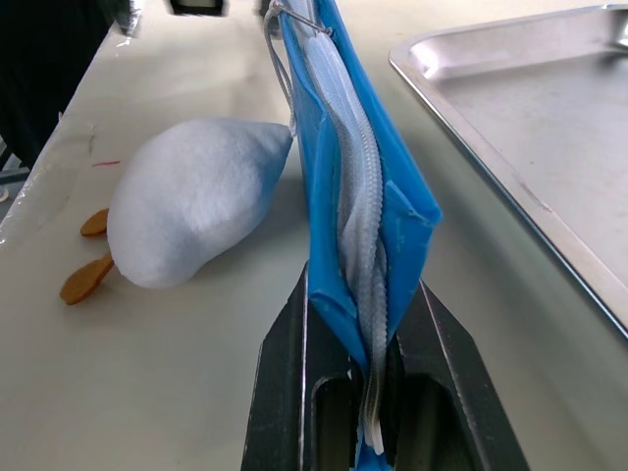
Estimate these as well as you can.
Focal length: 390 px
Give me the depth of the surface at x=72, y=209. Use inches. 7.8in.
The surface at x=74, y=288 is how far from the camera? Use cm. 15.1cm.
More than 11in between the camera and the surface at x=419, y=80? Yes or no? No.
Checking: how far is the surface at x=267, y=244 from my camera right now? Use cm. 16.3cm.
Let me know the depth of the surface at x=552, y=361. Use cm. 11.7cm.
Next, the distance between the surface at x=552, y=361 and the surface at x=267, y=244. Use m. 0.110m.
